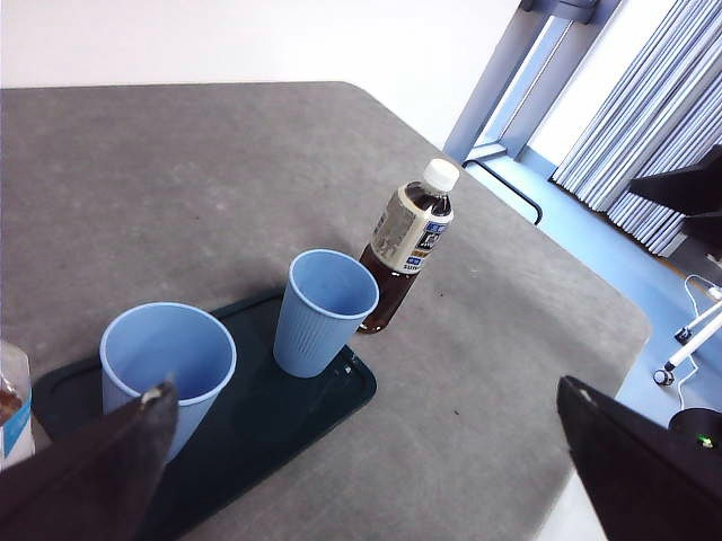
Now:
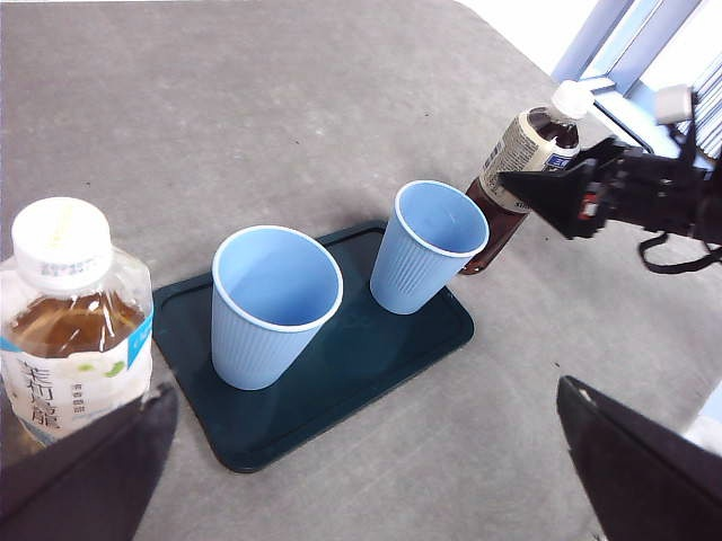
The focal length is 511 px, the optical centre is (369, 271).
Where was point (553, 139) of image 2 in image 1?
[428, 208]
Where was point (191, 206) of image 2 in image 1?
[85, 287]
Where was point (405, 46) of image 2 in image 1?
[303, 124]
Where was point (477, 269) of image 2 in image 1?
[379, 328]
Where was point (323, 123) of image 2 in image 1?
[224, 198]
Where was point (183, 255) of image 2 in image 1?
[75, 337]
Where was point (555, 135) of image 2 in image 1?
[430, 205]
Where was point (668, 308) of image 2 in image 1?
[554, 350]
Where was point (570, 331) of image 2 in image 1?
[467, 380]
